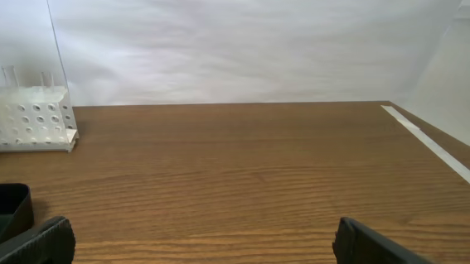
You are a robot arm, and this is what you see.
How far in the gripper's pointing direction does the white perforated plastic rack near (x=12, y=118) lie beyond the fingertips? 28.5 centimetres
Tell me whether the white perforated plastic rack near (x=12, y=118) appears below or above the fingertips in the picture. above
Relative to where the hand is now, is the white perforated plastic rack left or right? left
